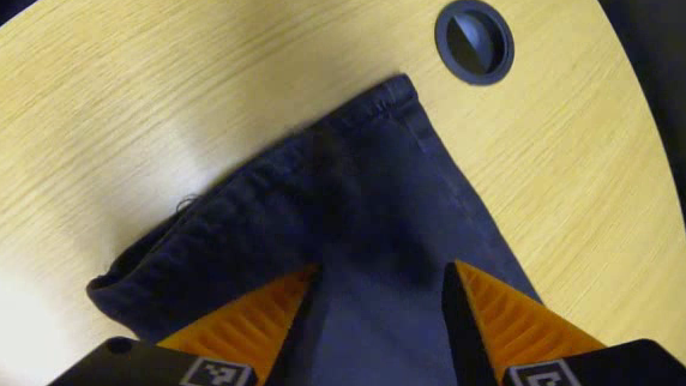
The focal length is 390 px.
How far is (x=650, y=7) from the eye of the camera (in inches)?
8.04

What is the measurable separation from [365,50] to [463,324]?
165mm

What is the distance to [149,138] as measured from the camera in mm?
177

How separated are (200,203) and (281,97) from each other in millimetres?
73

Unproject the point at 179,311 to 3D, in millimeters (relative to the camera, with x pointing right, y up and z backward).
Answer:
(-83, -71, -175)

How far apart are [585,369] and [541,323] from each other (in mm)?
33

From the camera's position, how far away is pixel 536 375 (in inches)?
2.76

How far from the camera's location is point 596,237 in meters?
0.274

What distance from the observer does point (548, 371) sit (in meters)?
0.070

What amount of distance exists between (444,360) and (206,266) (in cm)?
16.8

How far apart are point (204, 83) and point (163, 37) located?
0.036m

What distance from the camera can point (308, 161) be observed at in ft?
0.626

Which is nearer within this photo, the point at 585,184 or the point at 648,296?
the point at 585,184

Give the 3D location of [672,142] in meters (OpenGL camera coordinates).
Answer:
(0.330, 0.039, -0.281)

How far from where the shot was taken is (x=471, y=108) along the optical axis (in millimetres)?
223

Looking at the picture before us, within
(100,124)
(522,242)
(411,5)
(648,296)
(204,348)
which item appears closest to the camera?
(204,348)

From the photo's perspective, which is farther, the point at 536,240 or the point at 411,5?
the point at 536,240

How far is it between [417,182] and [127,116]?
6.30 inches

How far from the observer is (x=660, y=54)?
229 mm

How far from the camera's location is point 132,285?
0.167 meters

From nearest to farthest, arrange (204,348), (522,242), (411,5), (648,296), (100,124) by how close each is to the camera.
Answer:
(204,348)
(100,124)
(411,5)
(522,242)
(648,296)

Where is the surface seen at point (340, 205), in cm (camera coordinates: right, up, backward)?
(-0.2, -0.8, -19.7)

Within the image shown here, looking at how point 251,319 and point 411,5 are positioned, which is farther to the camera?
point 411,5
